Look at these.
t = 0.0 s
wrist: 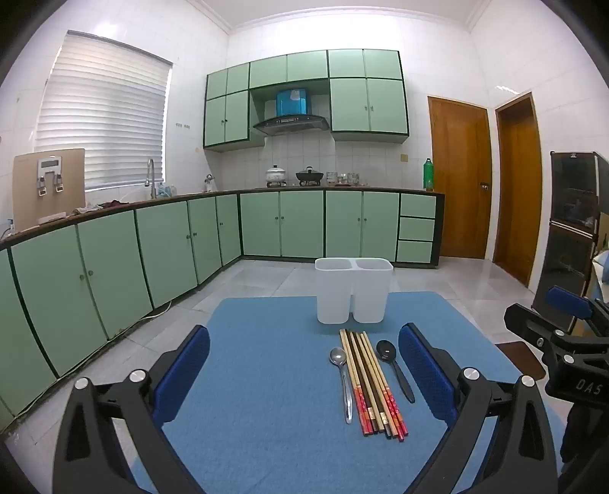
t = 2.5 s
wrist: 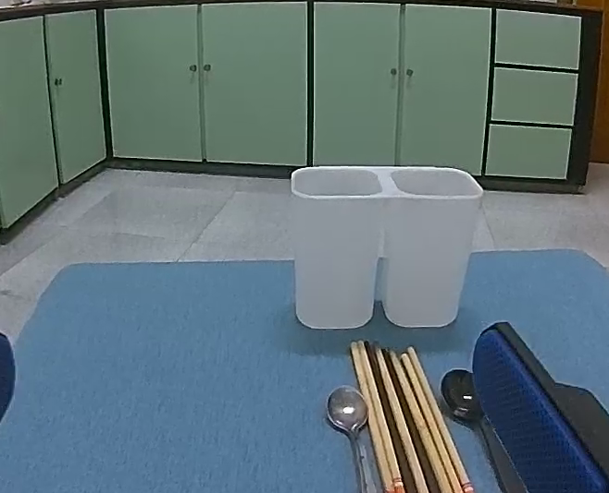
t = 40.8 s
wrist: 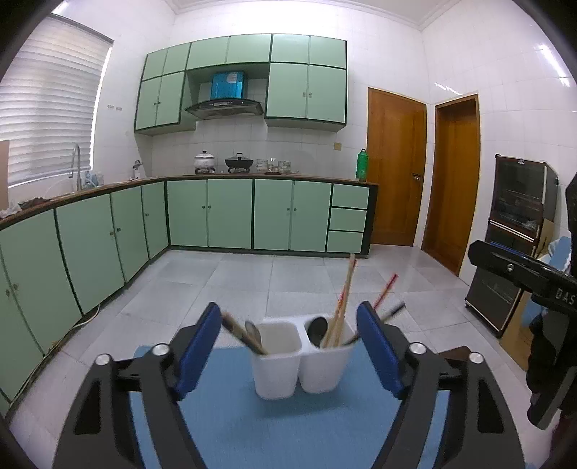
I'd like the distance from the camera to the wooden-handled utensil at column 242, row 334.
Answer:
Roughly 0.2 meters from the viewpoint.
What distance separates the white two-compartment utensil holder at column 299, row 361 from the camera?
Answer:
It's roughly 0.3 meters from the lens.
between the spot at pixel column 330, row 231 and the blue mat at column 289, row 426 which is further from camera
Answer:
The more distant is the spot at pixel column 330, row 231.
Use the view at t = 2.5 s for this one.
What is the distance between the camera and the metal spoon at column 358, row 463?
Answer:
The metal spoon at column 358, row 463 sits about 0.3 meters away.
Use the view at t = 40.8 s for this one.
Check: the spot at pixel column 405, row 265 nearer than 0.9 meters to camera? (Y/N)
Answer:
N
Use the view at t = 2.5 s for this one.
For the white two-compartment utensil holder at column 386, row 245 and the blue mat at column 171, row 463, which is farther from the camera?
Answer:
The more distant is the white two-compartment utensil holder.
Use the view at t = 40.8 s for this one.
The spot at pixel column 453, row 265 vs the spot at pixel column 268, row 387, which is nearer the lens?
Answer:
Closer: the spot at pixel column 268, row 387
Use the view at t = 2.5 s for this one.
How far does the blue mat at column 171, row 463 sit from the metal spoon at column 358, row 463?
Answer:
Straight line: 0.1 meters.
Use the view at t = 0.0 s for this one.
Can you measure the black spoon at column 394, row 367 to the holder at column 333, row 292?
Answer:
Estimated: 0.2 meters.
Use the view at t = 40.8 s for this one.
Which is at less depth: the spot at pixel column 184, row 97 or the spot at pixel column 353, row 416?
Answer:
The spot at pixel column 353, row 416 is nearer the lens.
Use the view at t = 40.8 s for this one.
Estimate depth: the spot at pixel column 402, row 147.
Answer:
Approximately 2.3 meters.
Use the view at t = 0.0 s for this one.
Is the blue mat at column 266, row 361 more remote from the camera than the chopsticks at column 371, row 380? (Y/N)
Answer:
Y
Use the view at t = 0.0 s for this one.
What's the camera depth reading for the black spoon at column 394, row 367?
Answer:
Depth: 0.3 meters.
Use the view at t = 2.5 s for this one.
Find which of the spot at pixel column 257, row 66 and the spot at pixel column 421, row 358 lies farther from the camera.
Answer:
The spot at pixel column 257, row 66 is more distant.
